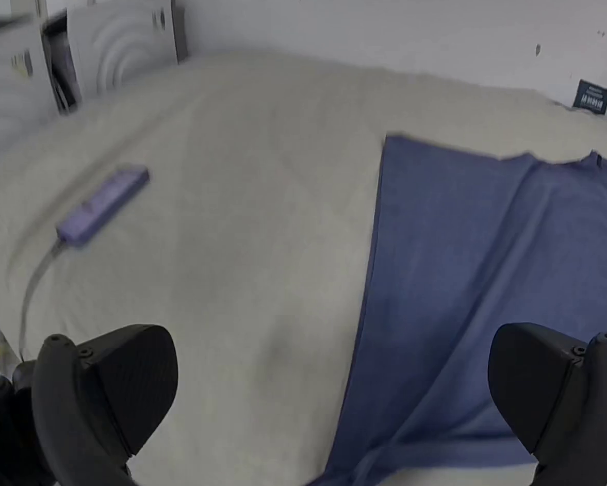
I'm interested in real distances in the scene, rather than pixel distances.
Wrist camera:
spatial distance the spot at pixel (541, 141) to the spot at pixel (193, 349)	29 inches.
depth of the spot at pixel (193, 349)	10 inches.
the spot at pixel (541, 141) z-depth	19 inches.
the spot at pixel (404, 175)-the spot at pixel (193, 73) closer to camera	The spot at pixel (404, 175).
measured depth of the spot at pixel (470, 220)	13 inches.
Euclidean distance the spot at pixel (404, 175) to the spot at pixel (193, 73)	32 inches.
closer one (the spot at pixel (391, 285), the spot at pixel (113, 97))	The spot at pixel (391, 285).
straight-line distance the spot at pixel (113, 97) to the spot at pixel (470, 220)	38 inches.
